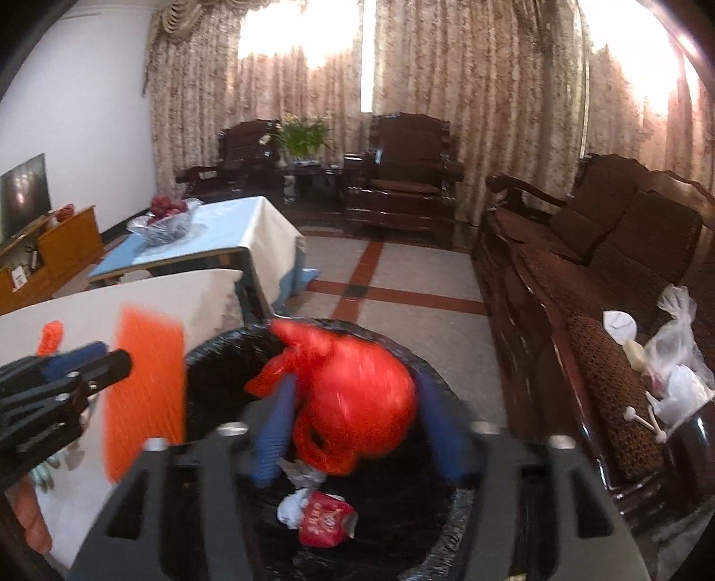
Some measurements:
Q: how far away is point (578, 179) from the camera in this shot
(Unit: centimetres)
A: From where the picture was taken, point (578, 179) is about 119.7 cm away.
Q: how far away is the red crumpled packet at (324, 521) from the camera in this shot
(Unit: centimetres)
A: From where the picture was taken, the red crumpled packet at (324, 521) is about 28.8 cm away.
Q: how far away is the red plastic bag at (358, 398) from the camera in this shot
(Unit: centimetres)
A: From where the picture was taken, the red plastic bag at (358, 398) is about 9.8 cm away.
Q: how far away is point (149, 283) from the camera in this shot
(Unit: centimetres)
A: From where the picture was taken, point (149, 283) is about 47.0 cm away.
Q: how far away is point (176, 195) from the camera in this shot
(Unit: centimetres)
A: From where the picture was taken, point (176, 195) is about 292.4 cm away.
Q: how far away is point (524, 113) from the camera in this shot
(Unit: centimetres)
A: From where the picture was taken, point (524, 113) is about 170.1 cm away.
